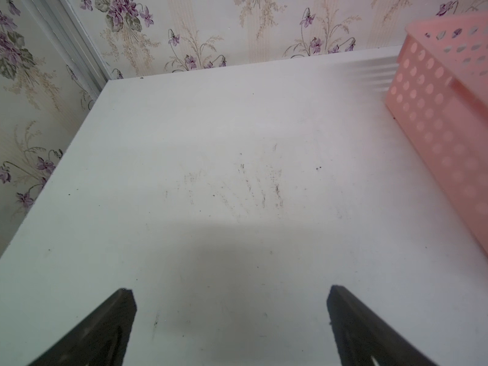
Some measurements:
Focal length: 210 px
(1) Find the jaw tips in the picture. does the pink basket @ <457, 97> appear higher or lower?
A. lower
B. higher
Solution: B
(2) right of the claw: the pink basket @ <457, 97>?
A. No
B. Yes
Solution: B
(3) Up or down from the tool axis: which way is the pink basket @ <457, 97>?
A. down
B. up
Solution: B
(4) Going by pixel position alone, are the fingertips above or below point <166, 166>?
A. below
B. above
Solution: A
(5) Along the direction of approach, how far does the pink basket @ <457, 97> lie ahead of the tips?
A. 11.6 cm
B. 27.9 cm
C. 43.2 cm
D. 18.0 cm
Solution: A
